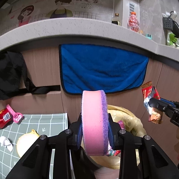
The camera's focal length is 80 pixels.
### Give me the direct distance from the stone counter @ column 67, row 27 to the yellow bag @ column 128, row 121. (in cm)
approximately 38.2 centimetres

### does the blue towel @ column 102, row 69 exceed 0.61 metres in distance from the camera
no

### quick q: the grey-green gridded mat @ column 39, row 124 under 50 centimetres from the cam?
yes

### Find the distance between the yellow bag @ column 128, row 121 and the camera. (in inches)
approximately 11.5 inches

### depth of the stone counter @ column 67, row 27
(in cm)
approximately 17.5 centimetres

